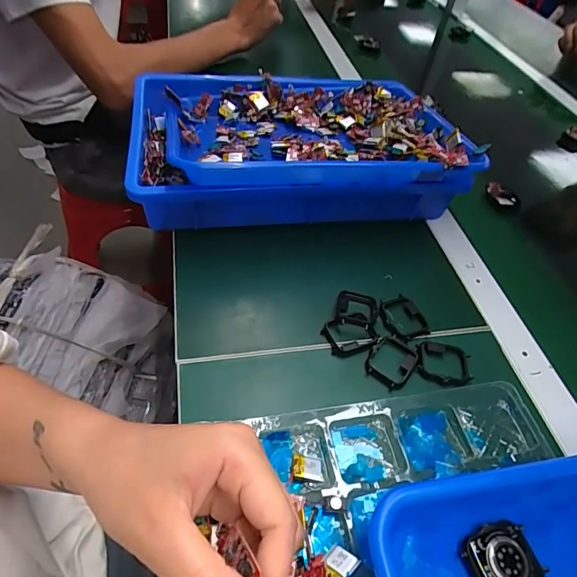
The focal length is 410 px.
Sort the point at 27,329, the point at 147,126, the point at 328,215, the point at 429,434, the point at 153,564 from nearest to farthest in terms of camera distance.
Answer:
the point at 153,564 → the point at 429,434 → the point at 328,215 → the point at 147,126 → the point at 27,329

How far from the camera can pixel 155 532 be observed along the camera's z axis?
16.1 centimetres

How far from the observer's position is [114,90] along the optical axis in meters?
0.605

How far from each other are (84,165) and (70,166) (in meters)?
0.031

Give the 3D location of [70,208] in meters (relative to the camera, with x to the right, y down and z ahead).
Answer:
(-0.541, -0.199, 1.019)

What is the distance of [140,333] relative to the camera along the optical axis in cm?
80.3

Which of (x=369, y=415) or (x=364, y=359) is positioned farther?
(x=364, y=359)

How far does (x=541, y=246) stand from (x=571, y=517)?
1469mm

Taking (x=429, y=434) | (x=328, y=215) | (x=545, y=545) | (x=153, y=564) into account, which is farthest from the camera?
(x=328, y=215)

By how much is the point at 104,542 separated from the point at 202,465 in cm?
26.5

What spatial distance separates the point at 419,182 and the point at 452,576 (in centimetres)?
33.5

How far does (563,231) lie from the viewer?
1426 mm

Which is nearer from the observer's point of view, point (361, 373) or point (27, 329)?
point (361, 373)

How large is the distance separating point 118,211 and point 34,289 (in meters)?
0.375

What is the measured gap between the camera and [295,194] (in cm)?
40.7

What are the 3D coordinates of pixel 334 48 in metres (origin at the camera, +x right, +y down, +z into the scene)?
(0.075, -0.392, 0.670)

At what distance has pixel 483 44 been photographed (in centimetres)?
101.0

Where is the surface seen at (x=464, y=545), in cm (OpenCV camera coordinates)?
(10.4, 15.2, 24.3)

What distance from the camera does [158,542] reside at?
0.160 m

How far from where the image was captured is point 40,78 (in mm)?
668

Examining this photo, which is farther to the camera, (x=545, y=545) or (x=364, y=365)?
(x=364, y=365)

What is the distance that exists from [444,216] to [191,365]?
0.343 m

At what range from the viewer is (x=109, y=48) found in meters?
0.597
